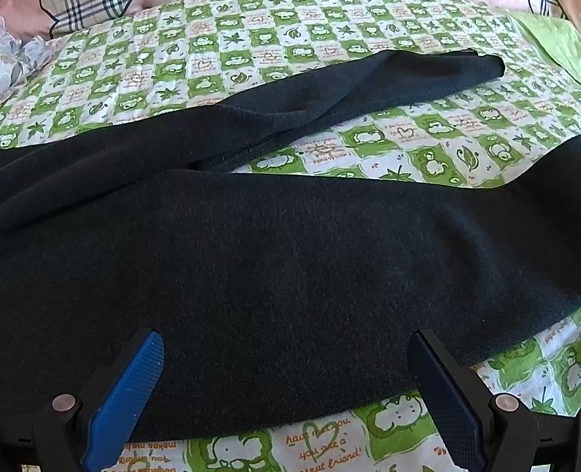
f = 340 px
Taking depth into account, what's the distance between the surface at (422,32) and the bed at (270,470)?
22.4 inches
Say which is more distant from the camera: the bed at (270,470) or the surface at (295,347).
the surface at (295,347)
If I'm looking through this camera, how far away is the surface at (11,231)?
7.4 inches
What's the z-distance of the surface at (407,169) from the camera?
10.0 inches
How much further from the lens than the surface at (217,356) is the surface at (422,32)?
11.4 inches
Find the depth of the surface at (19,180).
7.9 inches
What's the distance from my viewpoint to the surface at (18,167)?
8.0 inches
